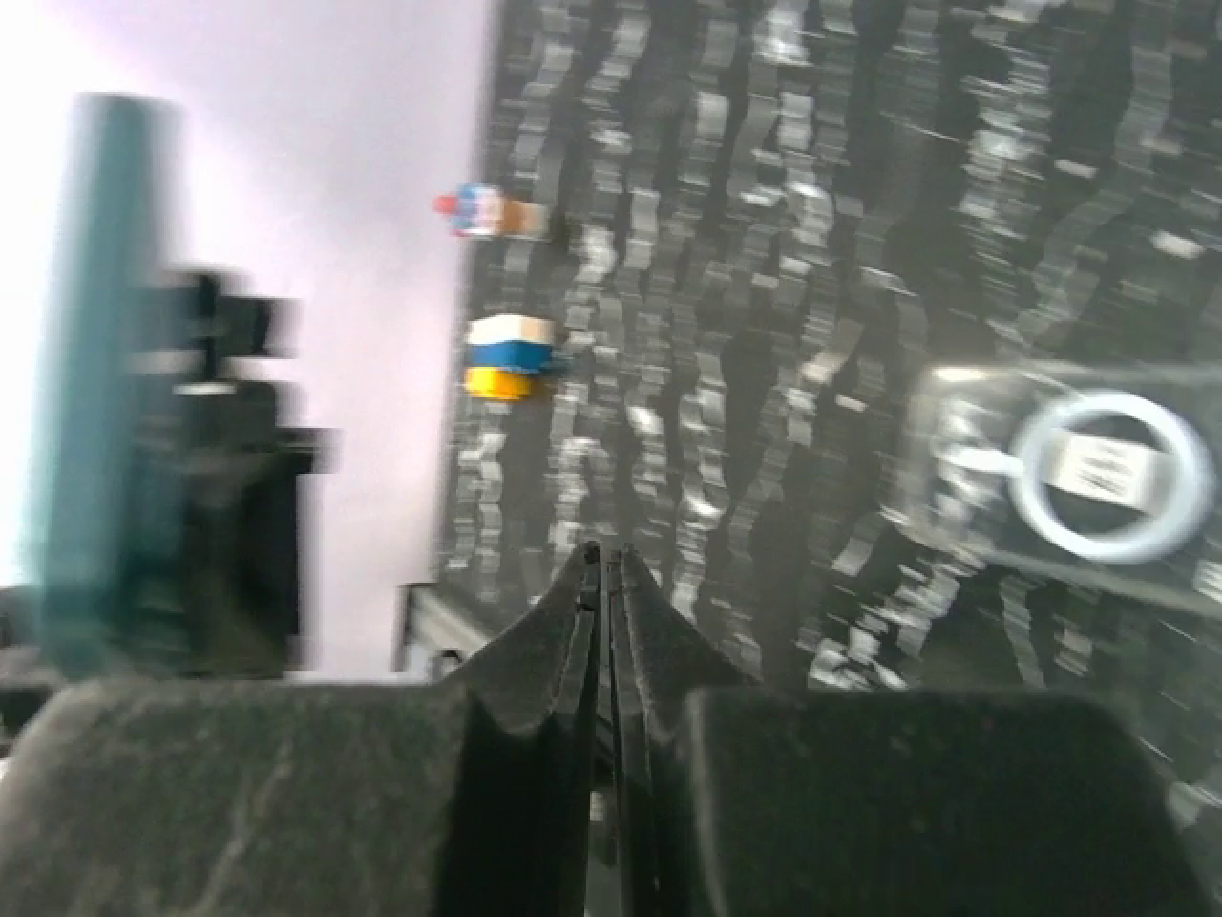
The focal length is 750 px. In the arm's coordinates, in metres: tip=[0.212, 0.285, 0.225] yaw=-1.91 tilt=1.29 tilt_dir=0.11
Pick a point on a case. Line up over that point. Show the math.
Case: at (1072, 478)
Spot straight below the gripper: (1095, 580)
Error right in the image ~ -0.003 m
Error up in the image ~ 0.036 m
Image right, in the arm's axes = (cos(yaw), sin(yaw)) = (cos(-1.91), sin(-1.91)) = (-0.333, -0.943)
Image up, in the arm's axes = (-sin(yaw), cos(yaw)) = (0.943, -0.333)
Move = error right * image right + error up * image up = -0.003 * (-0.333, -0.943) + 0.036 * (0.943, -0.333) = (0.035, -0.009) m
Target = tip + move = (0.212, 0.285) + (0.035, -0.009) = (0.247, 0.276) m
Length of the move = sqrt(0.035**2 + (-0.009)**2) = 0.036 m
Lined up to begin with (within 0.02 m)? 0.036 >= 0.02, so no
